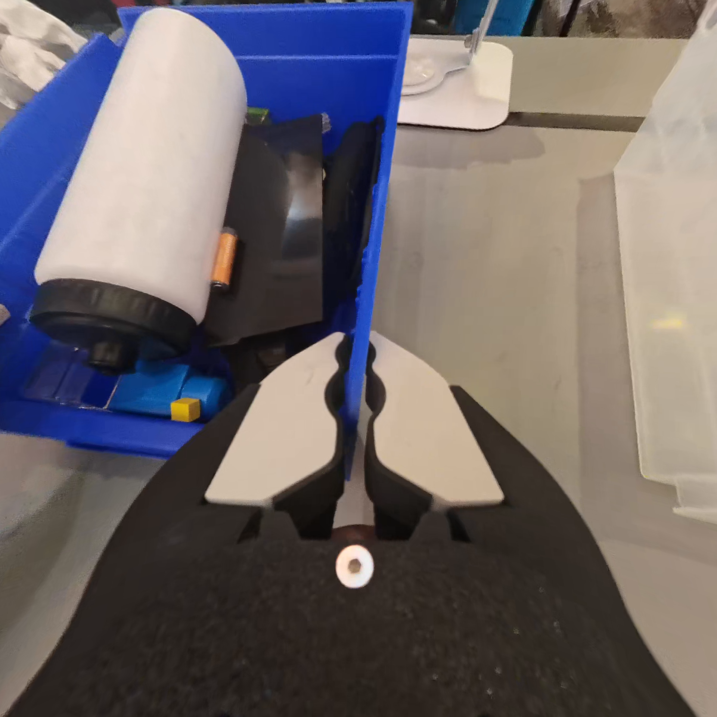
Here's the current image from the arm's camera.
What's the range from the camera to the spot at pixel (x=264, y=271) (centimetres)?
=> 18.1 centimetres
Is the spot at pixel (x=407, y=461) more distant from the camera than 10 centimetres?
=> No
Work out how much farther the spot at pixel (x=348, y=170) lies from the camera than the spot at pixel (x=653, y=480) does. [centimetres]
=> 4.8 centimetres
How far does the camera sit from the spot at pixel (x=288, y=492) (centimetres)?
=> 6.4 centimetres
